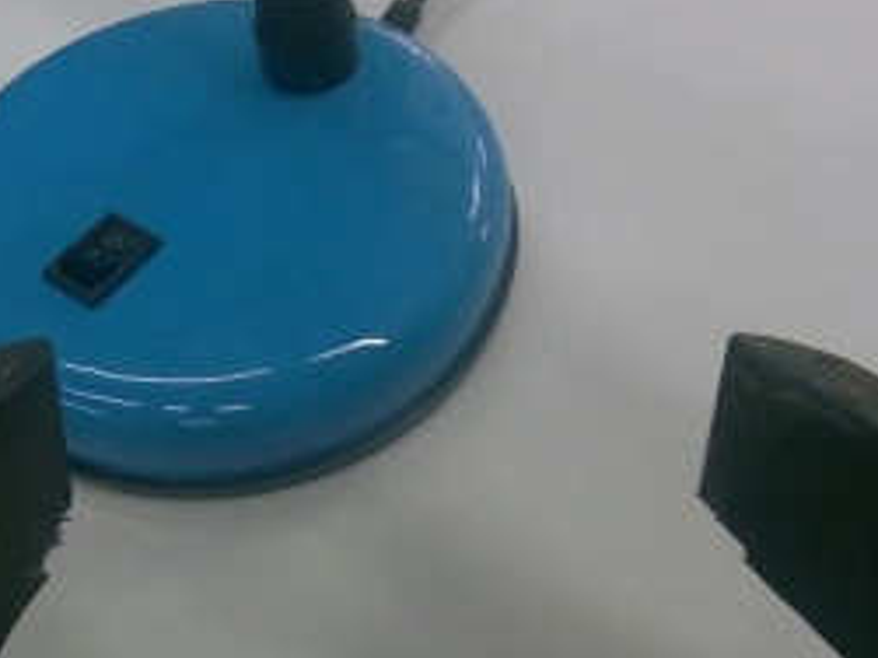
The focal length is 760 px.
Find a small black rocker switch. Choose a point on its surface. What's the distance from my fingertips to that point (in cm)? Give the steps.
Where the fingertips would meet: pixel (391, 425), depth ≈ 11.2 cm
Small black rocker switch: pixel (106, 257), depth ≈ 15.9 cm
Ahead = object depth - fingertip depth = 15.9 - 11.2 = 4.7 cm
Right of the fingertips ≈ -5.6 cm
Down from the fingertips ≈ -3.2 cm
Straight-line distance = √(ahead² + right² + down²) = √(4.7² + (-5.6)² + (-3.2)²) = 8.0 cm
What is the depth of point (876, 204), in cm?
18.7
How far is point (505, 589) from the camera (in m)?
0.145
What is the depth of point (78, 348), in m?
0.150
